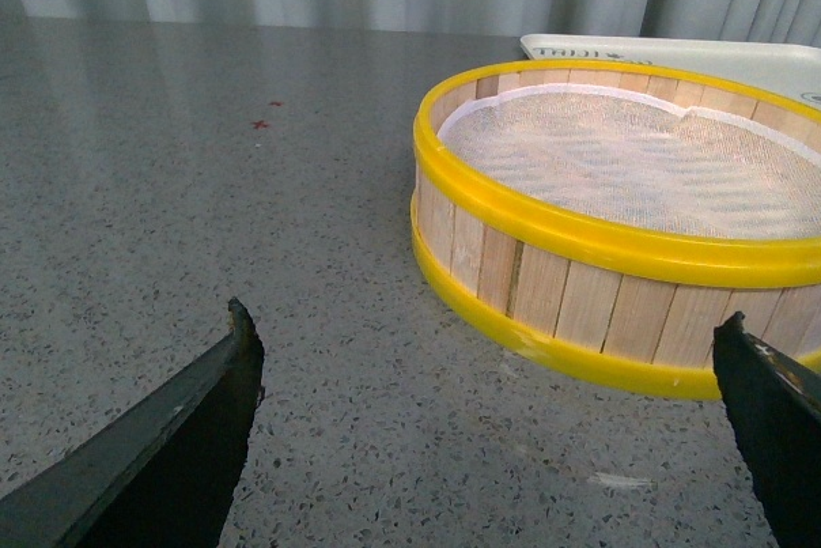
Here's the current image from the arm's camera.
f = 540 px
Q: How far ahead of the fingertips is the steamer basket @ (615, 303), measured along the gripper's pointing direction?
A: 2.8 in
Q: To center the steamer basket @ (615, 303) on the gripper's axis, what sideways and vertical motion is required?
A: Right: 2.1 in / down: 1.8 in
